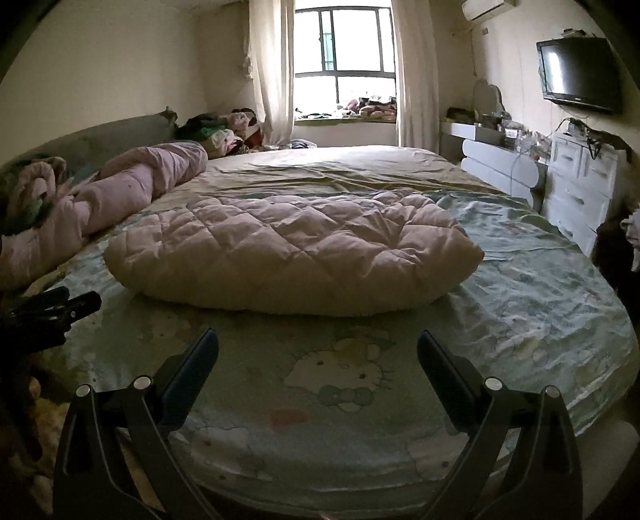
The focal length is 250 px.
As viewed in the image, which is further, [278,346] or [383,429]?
[278,346]

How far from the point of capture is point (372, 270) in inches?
10.00

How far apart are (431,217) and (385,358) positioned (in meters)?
0.18

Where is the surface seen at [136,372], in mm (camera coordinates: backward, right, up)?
(-220, -226, -137)

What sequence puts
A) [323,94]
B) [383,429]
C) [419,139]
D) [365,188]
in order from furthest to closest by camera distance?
[323,94] → [419,139] → [365,188] → [383,429]

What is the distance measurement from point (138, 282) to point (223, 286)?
16.4 cm

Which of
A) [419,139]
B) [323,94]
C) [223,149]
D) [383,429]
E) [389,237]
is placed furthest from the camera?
[323,94]

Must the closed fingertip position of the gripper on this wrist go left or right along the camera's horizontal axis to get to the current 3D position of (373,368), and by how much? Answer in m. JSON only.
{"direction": "right", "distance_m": 0.056}

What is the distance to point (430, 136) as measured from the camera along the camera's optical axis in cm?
237.5

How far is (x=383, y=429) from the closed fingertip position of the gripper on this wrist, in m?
0.13

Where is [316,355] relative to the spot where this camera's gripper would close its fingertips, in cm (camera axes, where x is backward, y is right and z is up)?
(-12.4, -0.3, -6.4)

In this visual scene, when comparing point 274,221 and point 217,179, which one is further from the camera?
point 217,179

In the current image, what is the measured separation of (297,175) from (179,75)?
8.043 ft

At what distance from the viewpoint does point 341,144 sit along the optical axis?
267.1 cm

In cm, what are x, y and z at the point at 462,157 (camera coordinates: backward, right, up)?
(-228.7, 166.0, 121.1)

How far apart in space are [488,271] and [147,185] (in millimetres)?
1259

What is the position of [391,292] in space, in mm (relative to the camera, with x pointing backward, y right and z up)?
(-251, 77, -31)

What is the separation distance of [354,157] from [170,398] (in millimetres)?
1366

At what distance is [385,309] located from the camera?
265mm

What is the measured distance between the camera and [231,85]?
2302 millimetres

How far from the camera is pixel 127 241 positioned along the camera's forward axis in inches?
12.66

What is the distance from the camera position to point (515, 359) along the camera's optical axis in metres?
0.19

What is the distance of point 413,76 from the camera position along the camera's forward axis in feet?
6.52

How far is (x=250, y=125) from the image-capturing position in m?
2.24

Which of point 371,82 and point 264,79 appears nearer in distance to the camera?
point 264,79

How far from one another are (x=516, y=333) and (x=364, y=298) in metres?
0.20

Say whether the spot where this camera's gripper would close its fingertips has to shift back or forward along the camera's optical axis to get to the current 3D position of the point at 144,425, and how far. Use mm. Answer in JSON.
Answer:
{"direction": "back", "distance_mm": 85}
